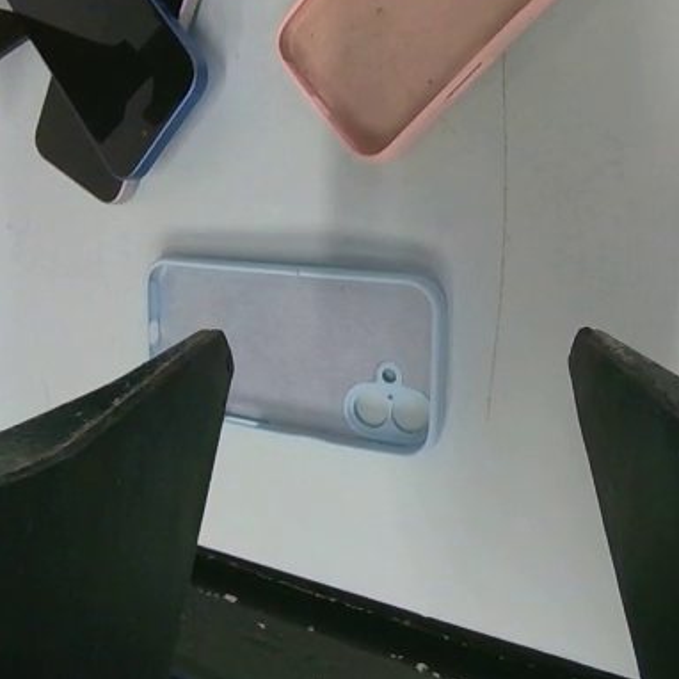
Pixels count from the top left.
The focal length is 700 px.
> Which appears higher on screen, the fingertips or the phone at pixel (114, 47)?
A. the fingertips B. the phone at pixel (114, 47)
B
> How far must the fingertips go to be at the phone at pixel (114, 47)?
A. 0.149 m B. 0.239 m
B
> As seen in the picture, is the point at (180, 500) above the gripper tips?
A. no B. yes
A
